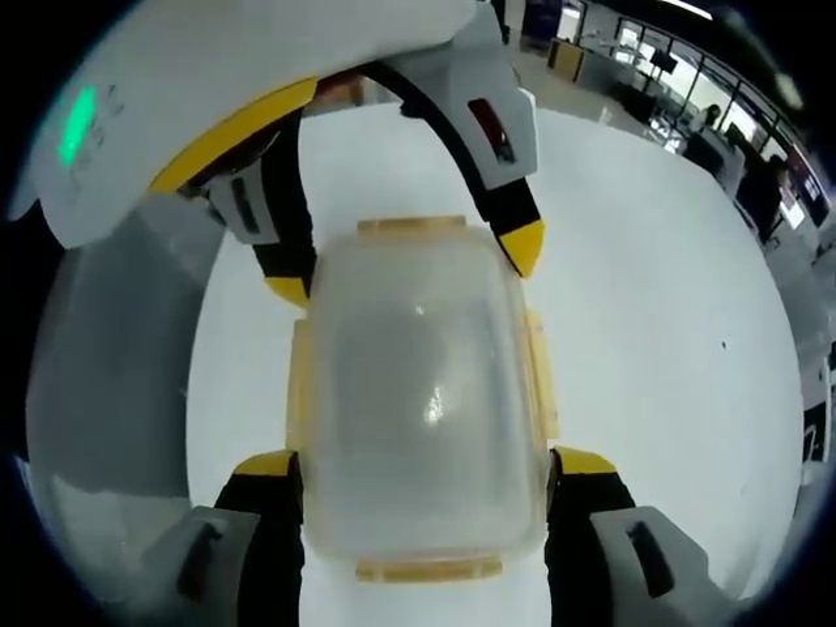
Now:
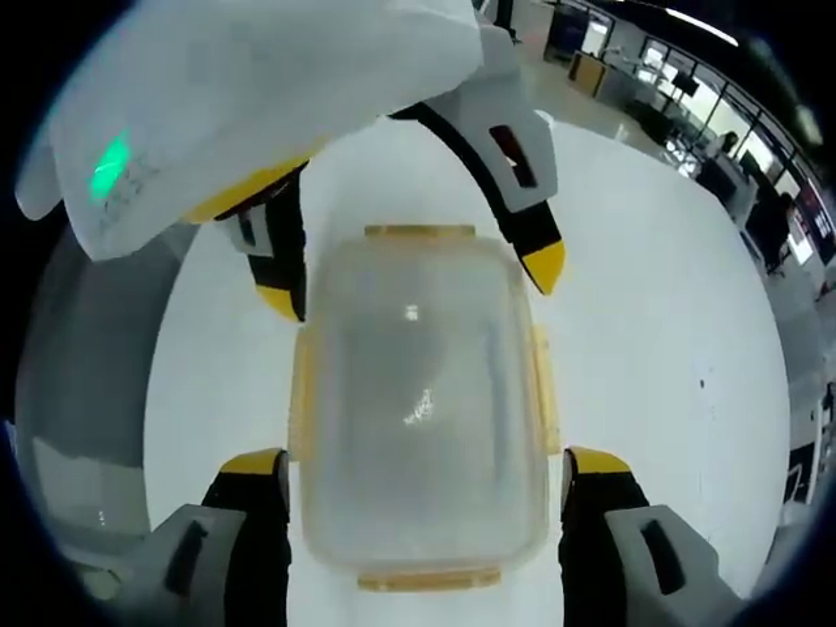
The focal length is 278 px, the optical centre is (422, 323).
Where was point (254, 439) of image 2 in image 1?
hidden
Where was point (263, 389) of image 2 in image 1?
hidden
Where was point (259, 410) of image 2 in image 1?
hidden
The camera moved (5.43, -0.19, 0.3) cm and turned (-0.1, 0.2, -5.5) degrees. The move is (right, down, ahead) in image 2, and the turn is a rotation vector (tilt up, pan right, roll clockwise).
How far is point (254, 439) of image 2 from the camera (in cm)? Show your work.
In image 1: hidden, so can't triangulate
Depth by eye ≈ 16.4 cm
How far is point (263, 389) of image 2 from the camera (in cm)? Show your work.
In image 1: hidden, so can't triangulate
Depth by eye ≈ 17.9 cm
